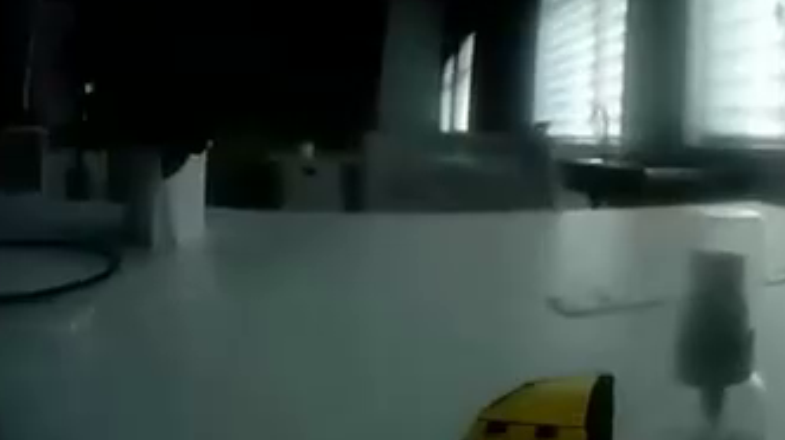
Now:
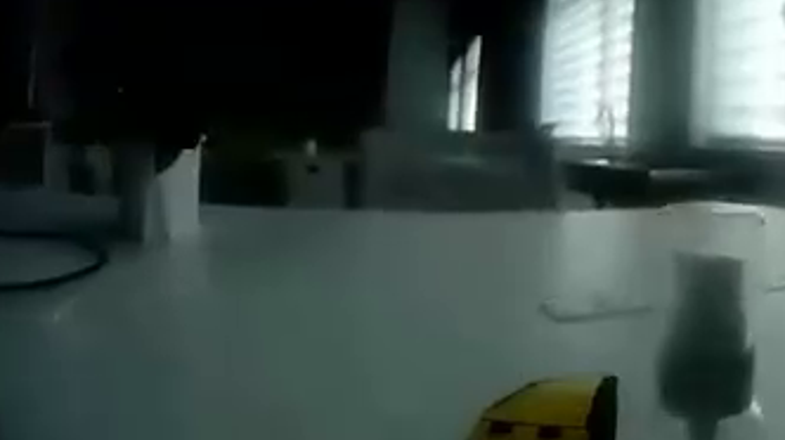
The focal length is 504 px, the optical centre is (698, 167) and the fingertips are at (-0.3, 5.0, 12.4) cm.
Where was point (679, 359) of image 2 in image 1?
[694, 338]
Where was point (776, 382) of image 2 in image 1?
[773, 371]
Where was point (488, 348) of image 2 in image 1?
[489, 347]
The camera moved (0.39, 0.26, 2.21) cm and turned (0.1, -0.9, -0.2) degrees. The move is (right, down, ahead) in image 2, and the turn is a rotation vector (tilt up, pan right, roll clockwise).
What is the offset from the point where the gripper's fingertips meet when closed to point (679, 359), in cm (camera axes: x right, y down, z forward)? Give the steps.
Same point in image 1: (694, 338)
Lens distortion: too large to triangulate
Estimated depth ≈ 10.0 cm
Right of the camera ≈ -0.4 cm
Down from the camera ≈ 4.0 cm
From the fingertips = (right, down, depth) - fingertips = (-0.4, 4.0, 10.0) - (-0.3, 5.0, 12.4) = (-0.1, -1.0, -2.4) cm
Would closing now pinch that exact spot? maybe
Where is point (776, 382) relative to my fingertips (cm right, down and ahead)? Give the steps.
Same point in image 1: (773, 371)
Lens distortion: too large to triangulate
Estimated depth ≈ 27.6 cm
Right of the camera ≈ 4.6 cm
Down from the camera ≈ 12.7 cm
From the fingertips = (right, down, depth) - fingertips = (4.6, 12.7, 27.6) - (-0.3, 5.0, 12.4) = (4.9, 7.7, 15.2) cm
Would closing now pinch that exact spot? no
